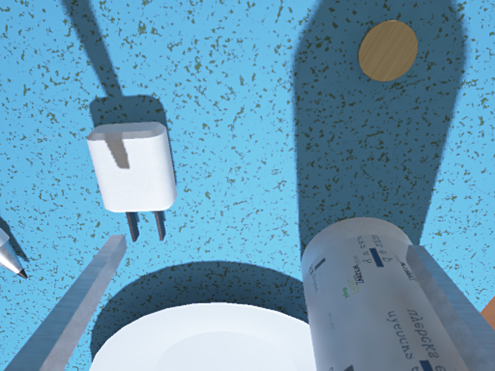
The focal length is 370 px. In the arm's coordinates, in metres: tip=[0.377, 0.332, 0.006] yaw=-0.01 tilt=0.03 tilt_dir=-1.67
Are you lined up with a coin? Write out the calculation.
Coin: pixel (388, 50)
Going straight down, the gripper lands at: (264, 191)
Offset right in the image ≈ 0.044 m
Offset up in the image ≈ 0.062 m
Image right, in the arm's axes = (cos(yaw), sin(yaw)) = (cos(-0.01), sin(-0.01)) = (1.000, -0.010)
Image up, in the arm's axes = (-sin(yaw), cos(yaw)) = (0.010, 1.000)
Move = offset right × image right + offset up × image up = 0.044 × (1.000, -0.010) + 0.062 × (0.010, 1.000) = (0.045, 0.062) m
Goal = tip + move = (0.377, 0.332) + (0.045, 0.062) = (0.422, 0.394) m
Length of the move = √(0.045² + 0.062²) = 0.077 m
Lined up (within 0.02 m)? 0.077 ≥ 0.02, so no
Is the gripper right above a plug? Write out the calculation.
Plug: pixel (133, 170)
Going straight down, the gripper lands at: (264, 191)
Offset right in the image ≈ -0.053 m
Offset up in the image ≈ 0.016 m
Image right, in the arm's axes = (cos(yaw), sin(yaw)) = (cos(-0.01), sin(-0.01)) = (1.000, -0.010)
Image up, in the arm's axes = (-sin(yaw), cos(yaw)) = (0.010, 1.000)
Move = offset right × image right + offset up × image up = -0.053 × (1.000, -0.010) + 0.016 × (0.010, 1.000) = (-0.053, 0.017) m
Goal = tip + move = (0.377, 0.332) + (-0.053, 0.017) = (0.324, 0.349) m
Length of the move = √((-0.053)² + 0.017²) = 0.056 m
Lined up (within 0.02 m)? 0.056 ≥ 0.02, so no
